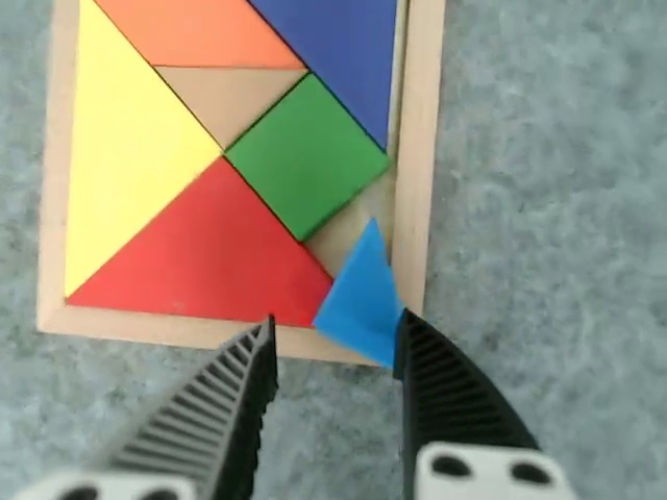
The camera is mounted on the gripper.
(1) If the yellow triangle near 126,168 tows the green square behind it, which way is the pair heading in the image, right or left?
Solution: Left
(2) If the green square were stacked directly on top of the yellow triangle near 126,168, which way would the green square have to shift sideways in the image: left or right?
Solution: Left
